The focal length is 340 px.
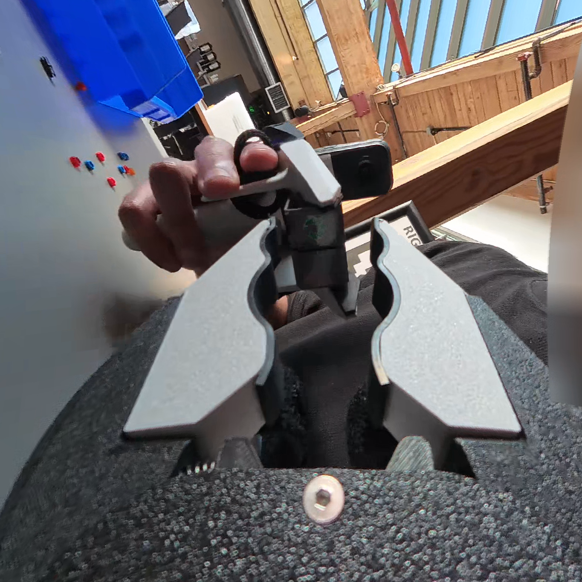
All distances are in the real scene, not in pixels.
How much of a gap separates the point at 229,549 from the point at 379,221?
0.111m

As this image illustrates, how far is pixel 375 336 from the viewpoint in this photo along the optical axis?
8.1 cm

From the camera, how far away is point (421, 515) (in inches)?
1.94

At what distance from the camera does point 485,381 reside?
6.9 cm

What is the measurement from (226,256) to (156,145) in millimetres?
533

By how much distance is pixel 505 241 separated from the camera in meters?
2.810

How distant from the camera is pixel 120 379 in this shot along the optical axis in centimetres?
7.8

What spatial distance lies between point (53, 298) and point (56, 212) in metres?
0.065

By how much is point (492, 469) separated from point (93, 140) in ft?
1.226

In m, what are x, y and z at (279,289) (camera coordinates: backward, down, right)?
(-0.176, -0.002, -0.004)

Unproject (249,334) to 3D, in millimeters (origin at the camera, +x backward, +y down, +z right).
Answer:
(-85, 10, -9)

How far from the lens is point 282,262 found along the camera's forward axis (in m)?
0.172

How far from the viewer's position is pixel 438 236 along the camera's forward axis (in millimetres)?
3346

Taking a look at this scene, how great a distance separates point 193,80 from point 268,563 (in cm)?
63.5

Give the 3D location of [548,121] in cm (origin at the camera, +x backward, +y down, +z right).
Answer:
(-81.8, -46.3, 70.2)

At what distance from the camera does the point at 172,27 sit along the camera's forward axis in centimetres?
272.1

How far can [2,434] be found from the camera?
130mm

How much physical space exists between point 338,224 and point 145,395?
0.097m
